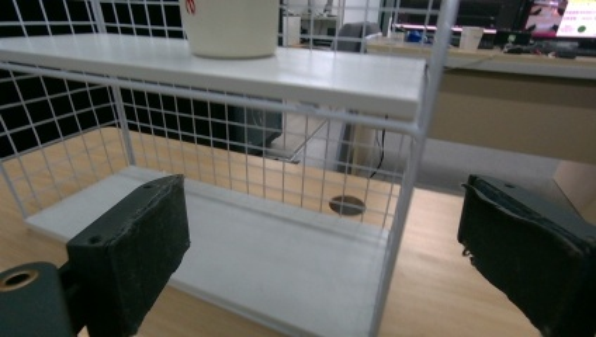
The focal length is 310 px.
[INFO] depth to pixel (149,176) (cm): 48.4
[INFO] pixel (338,253) distance from lens (cm): 34.1
[INFO] pixel (370,292) distance from lens (cm): 29.2
[INFO] range pixel (149,176) to pixel (338,253) (cm): 32.5
